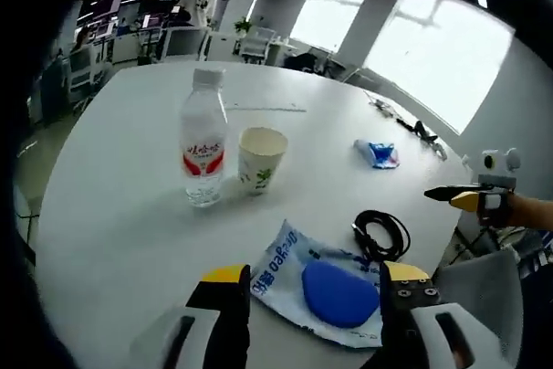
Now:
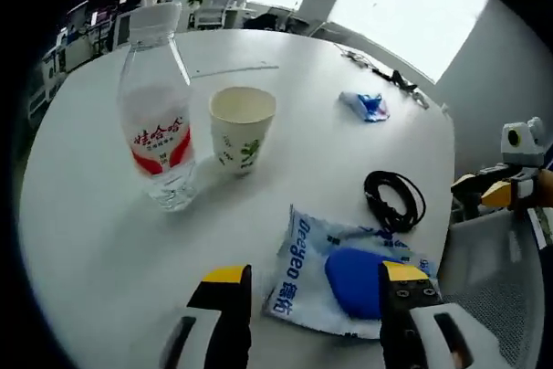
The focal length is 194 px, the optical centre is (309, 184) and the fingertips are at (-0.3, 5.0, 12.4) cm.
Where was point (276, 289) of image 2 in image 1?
[258, 274]
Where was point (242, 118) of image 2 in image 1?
[260, 151]
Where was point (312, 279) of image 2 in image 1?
[289, 278]
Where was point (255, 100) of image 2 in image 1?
[272, 139]
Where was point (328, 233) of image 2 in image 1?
[311, 247]
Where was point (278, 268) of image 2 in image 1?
[263, 260]
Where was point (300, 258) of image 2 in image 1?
[282, 257]
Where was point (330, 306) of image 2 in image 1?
[299, 303]
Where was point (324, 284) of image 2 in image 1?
[298, 285]
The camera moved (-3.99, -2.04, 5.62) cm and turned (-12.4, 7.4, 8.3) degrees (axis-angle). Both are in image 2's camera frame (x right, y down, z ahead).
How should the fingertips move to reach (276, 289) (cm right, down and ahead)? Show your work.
Same point in image 1: (258, 274)
Lens distortion: noticeable, but triangulation still works here
With the camera's turn undone = (258, 274) rotated by (12.4, -7.4, -8.3) degrees = (246, 237)
Disparity in y = 237 − 289 = -52 px
Pixels from centre = 237 − 184 = 53 px
Depth = (focal length × move down − pixels from centre × move ahead) ÷ disparity = (194 × (-2.04) − 53 × 5.62) ÷ (-52) = (-395.76 − 297.86) ÷ (-52) = -693.62 ÷ (-52) = 13.3 cm
Right of the camera ≈ -2.5 cm
Down from the camera ≈ 8.1 cm
From the fingertips = (right, down, depth) − fingertips = (-2.5, 8.1, 13.3) − (-0.3, 5.0, 12.4) = (-2.2, 3.1, 0.9) cm
If I closed now, would that point be between the fingertips? no
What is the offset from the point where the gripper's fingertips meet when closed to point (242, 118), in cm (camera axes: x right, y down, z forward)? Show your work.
Same point in image 1: (260, 151)
Lens distortion: too large to triangulate
Estimated depth ≈ 20.5 cm
Right of the camera ≈ -7.8 cm
Down from the camera ≈ -7.7 cm
From the fingertips = (right, down, depth) − fingertips = (-7.8, -7.7, 20.5) − (-0.3, 5.0, 12.4) = (-7.5, -12.7, 8.1) cm
If I closed now, would that point be between the fingertips? no
